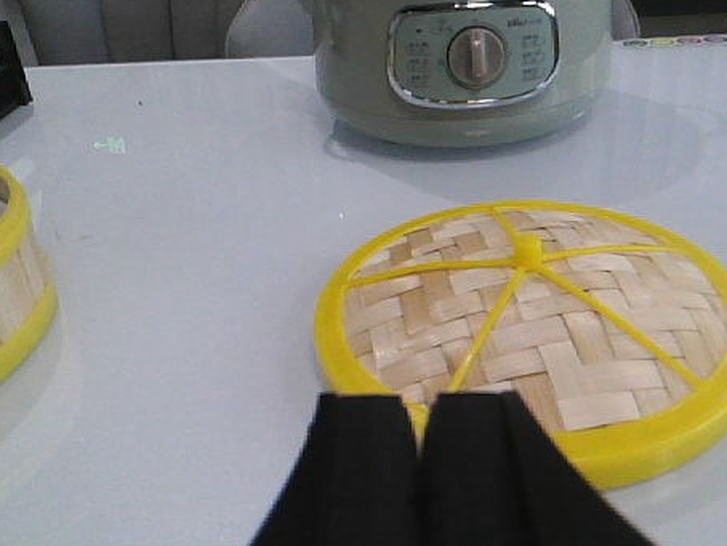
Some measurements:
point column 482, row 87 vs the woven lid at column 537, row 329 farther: point column 482, row 87
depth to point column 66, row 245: 53.0 cm
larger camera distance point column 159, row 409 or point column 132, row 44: point column 132, row 44
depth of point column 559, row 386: 33.1 cm
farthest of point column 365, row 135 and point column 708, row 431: point column 365, row 135
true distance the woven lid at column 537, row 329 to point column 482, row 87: 24.0 cm
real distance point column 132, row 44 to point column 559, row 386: 141.2 cm
